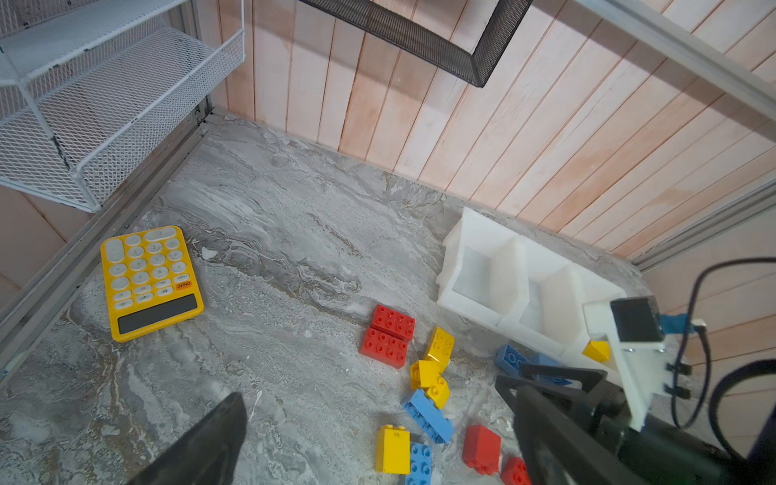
In this image, how far are the gripper's fingertips from the yellow lego @ (x=392, y=457), in cm?
about 26.9cm

Which way and how far, horizontally and vertically, to line the fingers up with the blue lego @ (x=429, y=418), in cm?
right: 6.5cm; down: 24.1cm

Determine the axial distance between the fingertips and the blue lego @ (x=429, y=418). (Unit: cm)
about 15.5cm

In the approach direction, what's the distance between the fingertips and the yellow calculator, in cm?
about 21.9cm

